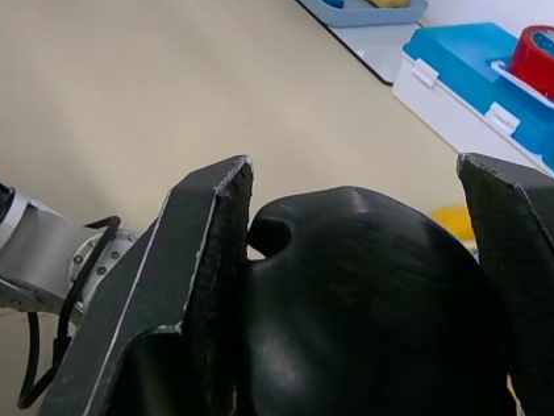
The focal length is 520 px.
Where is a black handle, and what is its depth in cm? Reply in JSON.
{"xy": [366, 315], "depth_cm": 6.9}
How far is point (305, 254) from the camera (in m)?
0.07
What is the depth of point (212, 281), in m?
0.07
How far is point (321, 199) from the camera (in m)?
0.08
